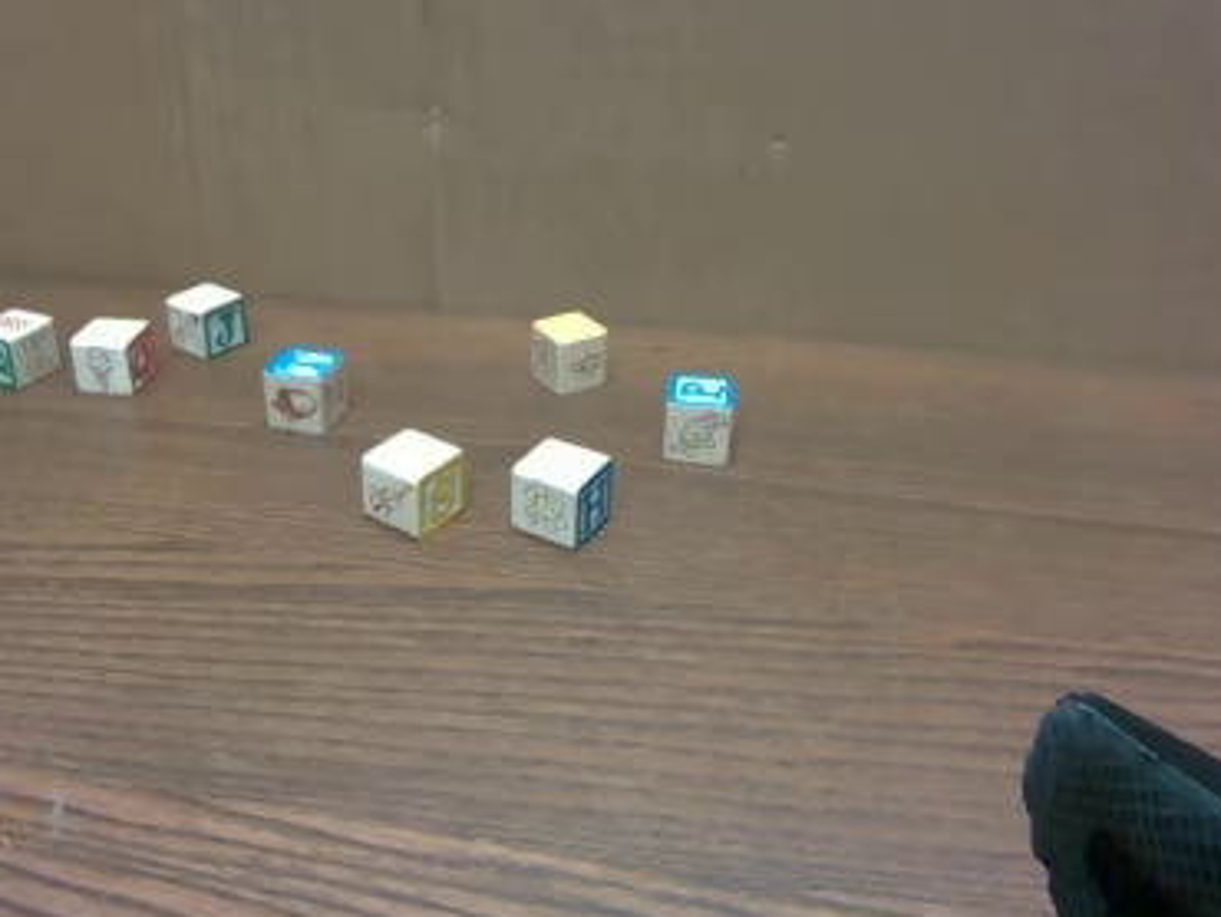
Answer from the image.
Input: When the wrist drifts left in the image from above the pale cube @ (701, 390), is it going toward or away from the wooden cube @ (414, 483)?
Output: Toward.
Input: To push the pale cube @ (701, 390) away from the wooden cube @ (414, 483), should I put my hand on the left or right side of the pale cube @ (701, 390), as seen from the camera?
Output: Left.
